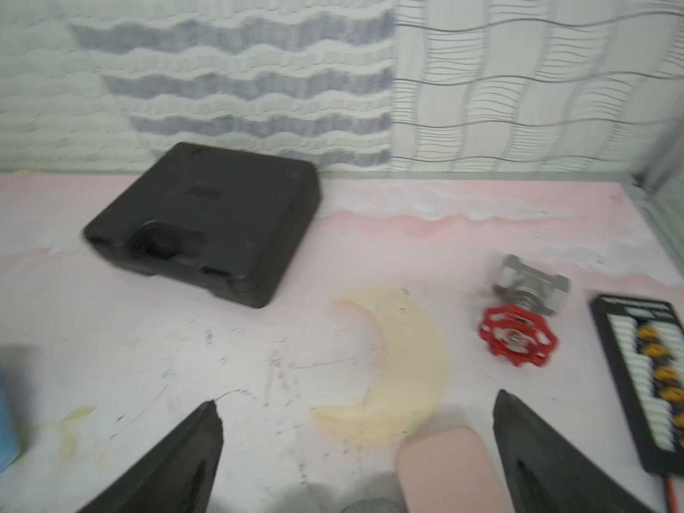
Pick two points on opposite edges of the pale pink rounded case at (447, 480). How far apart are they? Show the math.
True span ≈ 6.9 cm
Edge pixels: (403, 494), (492, 467)
Span in pixels = √((492 - 403)² + (494 - 467)²) = 93 px
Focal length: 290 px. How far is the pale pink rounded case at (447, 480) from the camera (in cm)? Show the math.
Distance = focal length · true span / span in pixels = 290 · 6.9 / 93 = 21.5 cm
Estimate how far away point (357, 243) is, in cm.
38.7
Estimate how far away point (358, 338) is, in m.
0.308
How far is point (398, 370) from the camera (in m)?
0.286
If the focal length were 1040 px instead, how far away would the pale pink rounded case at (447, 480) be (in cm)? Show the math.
Distance = focal length · true span / span in pixels = 1040 · 6.9 / 93 = 77.2 cm
